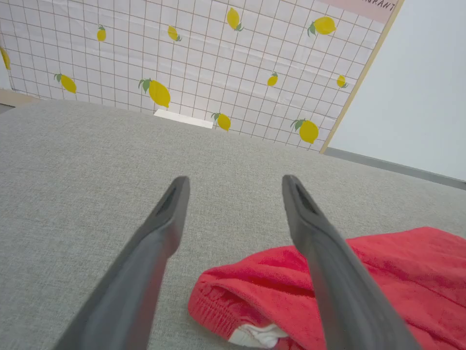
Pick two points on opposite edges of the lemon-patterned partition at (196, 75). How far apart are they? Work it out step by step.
Physical span ≈ 130.1 cm
Edges: (9, 75), (360, 75)
Span in pixels = 360 - 9 = 351 px
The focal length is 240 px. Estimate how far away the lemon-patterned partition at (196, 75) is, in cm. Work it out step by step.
Depth = focal length · physical span / span in pixels = 240 · 130.1 / 351 = 89.0 cm
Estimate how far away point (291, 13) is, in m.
0.726
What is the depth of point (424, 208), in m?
0.359
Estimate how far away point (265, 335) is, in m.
0.157
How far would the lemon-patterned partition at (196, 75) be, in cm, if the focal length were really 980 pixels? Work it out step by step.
Depth = focal length · physical span / span in pixels = 980 · 130.1 / 351 = 363.2 cm
